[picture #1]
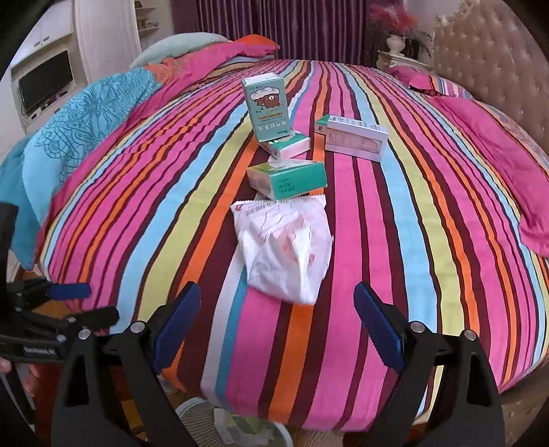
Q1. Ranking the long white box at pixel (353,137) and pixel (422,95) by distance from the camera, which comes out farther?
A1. pixel (422,95)

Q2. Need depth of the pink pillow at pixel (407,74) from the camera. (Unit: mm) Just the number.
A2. 684

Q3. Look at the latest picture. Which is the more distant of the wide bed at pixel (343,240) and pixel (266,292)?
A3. wide bed at pixel (343,240)

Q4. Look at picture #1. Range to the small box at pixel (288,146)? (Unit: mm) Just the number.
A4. 251

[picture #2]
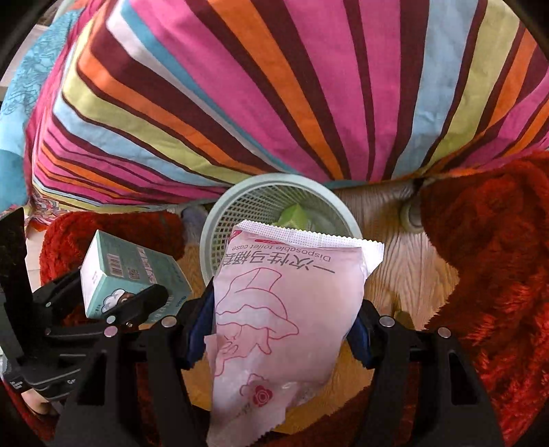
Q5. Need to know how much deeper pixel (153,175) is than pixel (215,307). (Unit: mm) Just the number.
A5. 133

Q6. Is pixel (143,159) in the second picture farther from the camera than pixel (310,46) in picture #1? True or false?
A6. False.

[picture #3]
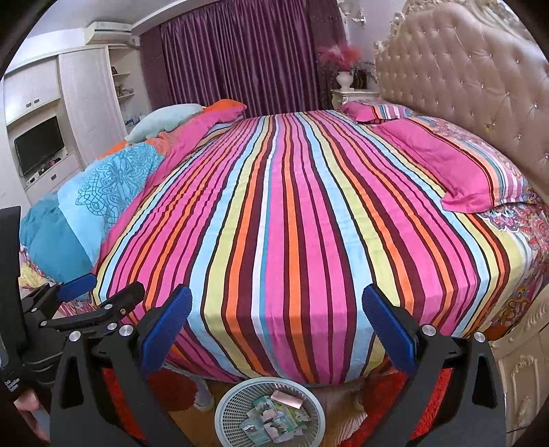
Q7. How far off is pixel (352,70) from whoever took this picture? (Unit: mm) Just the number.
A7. 1555

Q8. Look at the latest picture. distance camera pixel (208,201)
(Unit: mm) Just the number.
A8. 522

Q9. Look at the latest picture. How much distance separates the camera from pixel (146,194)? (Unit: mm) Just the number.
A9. 634

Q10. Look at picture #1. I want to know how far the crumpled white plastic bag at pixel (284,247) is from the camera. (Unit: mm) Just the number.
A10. 128

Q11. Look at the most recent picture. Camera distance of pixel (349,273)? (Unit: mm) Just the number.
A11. 298

